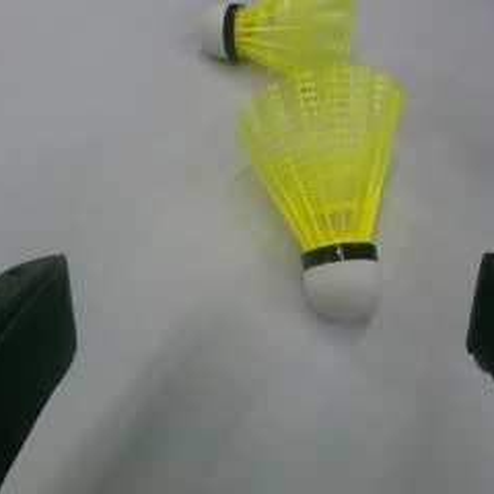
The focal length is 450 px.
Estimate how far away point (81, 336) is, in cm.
14.7
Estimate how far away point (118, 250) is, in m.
0.168
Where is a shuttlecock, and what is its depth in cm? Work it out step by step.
Location: (285, 33)
Opposite edges: (202, 37), (348, 37)
Size in pixels = 348 - 202 = 146 px
Real size ≈ 7.5 cm
Depth = focal length · real size / size in pixels = 450 · 7.5 / 146 = 23.1 cm
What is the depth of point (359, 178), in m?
0.157
